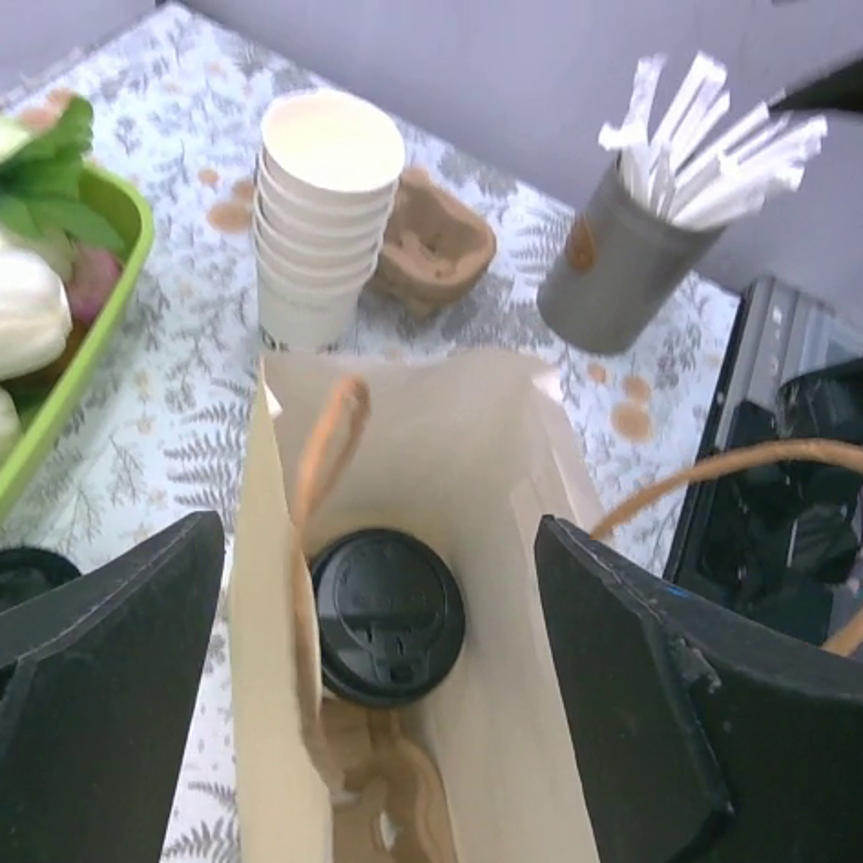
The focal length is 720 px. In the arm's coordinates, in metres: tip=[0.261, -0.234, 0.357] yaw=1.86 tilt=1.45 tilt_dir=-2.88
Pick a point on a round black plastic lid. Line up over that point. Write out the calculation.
Round black plastic lid: pixel (0, 579)
Going straight down, the gripper lands at: (261, 772)
Gap right in the picture ≈ -0.166 m
Gap up in the picture ≈ 0.094 m
Picture right, in the arm's axes = (cos(yaw), sin(yaw)) = (cos(1.86), sin(1.86)) = (-0.285, 0.958)
Picture up, in the arm's axes = (-sin(yaw), cos(yaw)) = (-0.958, -0.285)
Move = gap right × picture right + gap up × picture up = -0.166 × (-0.285, 0.958) + 0.094 × (-0.958, -0.285) = (-0.043, -0.186) m
Target = tip + move = (0.261, -0.234) + (-0.043, -0.186) = (0.218, -0.420) m
Distance to move = √((-0.043)² + (-0.186)²) = 0.191 m
Lined up already (within 0.02 m)? 0.191 ≥ 0.02, so no
